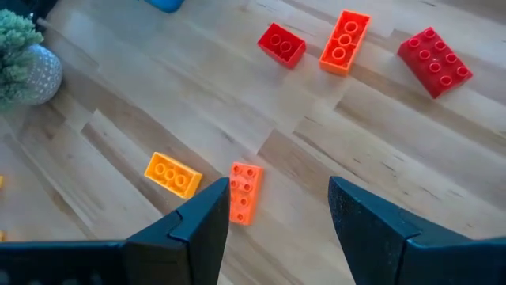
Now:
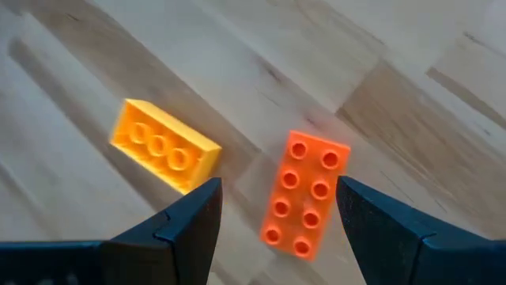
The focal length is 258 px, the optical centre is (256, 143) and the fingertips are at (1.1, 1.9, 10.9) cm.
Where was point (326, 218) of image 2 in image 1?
[250, 200]
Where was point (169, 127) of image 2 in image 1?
[176, 164]
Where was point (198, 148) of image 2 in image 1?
[190, 173]
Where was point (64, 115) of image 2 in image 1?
[113, 166]
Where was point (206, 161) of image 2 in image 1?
[194, 180]
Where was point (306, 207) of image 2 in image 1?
[241, 196]
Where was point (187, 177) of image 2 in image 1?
[185, 189]
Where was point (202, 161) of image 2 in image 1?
[192, 180]
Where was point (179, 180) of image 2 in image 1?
[180, 191]
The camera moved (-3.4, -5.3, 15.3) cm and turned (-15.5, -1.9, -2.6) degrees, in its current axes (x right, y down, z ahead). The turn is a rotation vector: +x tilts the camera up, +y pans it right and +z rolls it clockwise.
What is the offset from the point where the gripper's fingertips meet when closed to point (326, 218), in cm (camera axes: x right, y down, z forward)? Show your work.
Match in image 1: (250, 200)
Lens distortion: small
With the camera's turn undone = (250, 200) rotated by (15.5, 1.9, 2.6) degrees = (258, 129)
Disparity in y = 129 - 218 = -89 px
Pixels from centre = 129 - 143 = -14 px
Depth = (focal length × move down - pixels from centre × move ahead) / disparity = (258 × (-5.3) - (-14) × 15.3) / (-89) = (-1367.4 - (-214.2)) / (-89) = -1153.2 / (-89) = 13.0 cm
Right of the camera = (x - centre x) × depth / focal length = (326 - 256) × 13.0 / 258 = 3.5 cm
Down from the camera = (y - centre y) × depth / focal length = (218 - 143) × 13.0 / 258 = 3.8 cm
From the fingertips = (right, down, depth) - fingertips = (3.5, 3.8, 13.0) - (1.1, 1.9, 10.9) = (2.4, 1.9, 2.1) cm
Between the fingers? no
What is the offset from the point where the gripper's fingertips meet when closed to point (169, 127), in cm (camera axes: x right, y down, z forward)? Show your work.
Match in image 1: (176, 164)
Lens distortion: small
With the camera's turn undone = (176, 164) rotated by (15.5, 1.9, 2.6) degrees = (185, 90)
Disparity in y = 90 - 127 = -37 px
Pixels from centre = 90 - 143 = -53 px
Depth = (focal length × move down - pixels from centre × move ahead) / disparity = (258 × (-5.3) - (-53) × 15.3) / (-37) = (-1367.4 - (-810.9)) / (-37) = -556.5 / (-37) = 15.0 cm
Right of the camera = (x - centre x) × depth / focal length = (169 - 256) × 15.0 / 258 = -5.1 cm
Down from the camera = (y - centre y) × depth / focal length = (127 - 143) × 15.0 / 258 = -0.9 cm
From the fingertips = (right, down, depth) - fingertips = (-5.1, -0.9, 15.0) - (1.1, 1.9, 10.9) = (-6.2, -2.8, 4.1) cm
Between the fingers? no
